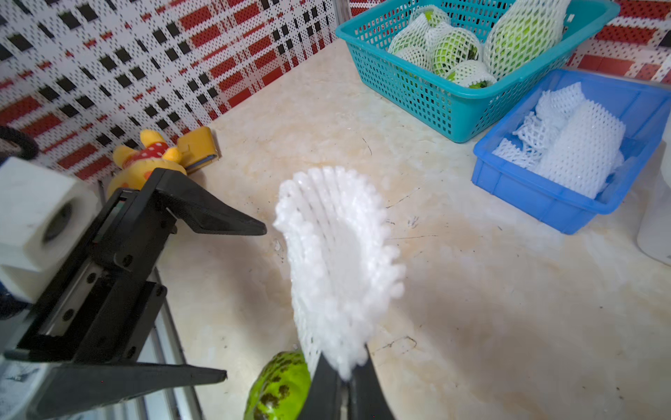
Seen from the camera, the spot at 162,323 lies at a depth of 305 mm.
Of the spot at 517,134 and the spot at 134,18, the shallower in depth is the spot at 517,134.
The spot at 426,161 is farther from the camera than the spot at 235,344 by 92 mm.
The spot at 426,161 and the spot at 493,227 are 129 mm apart.
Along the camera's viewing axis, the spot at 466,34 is 393 mm out.
